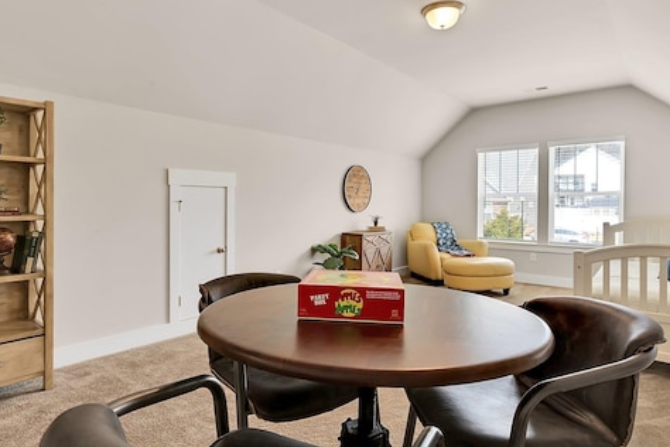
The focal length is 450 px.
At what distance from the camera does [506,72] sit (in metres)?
4.96

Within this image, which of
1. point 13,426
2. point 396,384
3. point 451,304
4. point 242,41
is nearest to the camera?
point 396,384

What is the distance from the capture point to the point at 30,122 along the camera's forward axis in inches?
114

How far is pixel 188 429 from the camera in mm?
2255

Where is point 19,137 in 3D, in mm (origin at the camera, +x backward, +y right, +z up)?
(-2887, -2085, 565)

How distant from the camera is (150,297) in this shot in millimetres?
3667

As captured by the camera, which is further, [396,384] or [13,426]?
[13,426]

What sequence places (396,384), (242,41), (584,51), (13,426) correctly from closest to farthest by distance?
(396,384) < (13,426) < (242,41) < (584,51)

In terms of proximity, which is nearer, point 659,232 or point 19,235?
point 19,235

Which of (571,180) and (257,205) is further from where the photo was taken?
(571,180)

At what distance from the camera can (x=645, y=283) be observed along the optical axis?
3056 mm

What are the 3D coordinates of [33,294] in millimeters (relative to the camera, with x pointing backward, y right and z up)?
(-2915, -2000, -472)

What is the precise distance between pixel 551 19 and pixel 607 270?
2.01 m

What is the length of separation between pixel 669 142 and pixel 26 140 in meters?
6.60

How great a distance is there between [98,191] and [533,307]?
3022 millimetres

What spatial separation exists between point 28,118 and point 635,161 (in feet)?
21.0

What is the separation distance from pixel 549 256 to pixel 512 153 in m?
1.57

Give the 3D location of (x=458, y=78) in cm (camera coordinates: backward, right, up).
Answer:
(-519, 144, 169)

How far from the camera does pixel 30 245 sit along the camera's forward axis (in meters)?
2.68

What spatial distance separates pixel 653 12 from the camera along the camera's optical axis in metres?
3.08

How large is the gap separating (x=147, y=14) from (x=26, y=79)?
909 mm

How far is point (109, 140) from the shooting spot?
3350 mm

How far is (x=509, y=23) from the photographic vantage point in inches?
142
